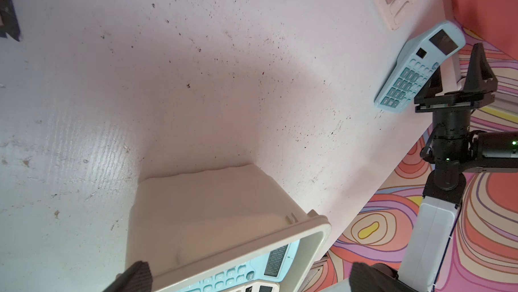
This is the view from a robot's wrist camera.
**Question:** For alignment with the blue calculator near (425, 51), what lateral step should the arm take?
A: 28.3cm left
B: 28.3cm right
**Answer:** B

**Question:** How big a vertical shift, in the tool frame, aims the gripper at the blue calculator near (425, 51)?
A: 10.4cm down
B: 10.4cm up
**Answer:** B

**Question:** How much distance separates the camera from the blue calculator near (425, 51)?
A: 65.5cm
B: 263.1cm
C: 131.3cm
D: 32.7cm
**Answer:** D

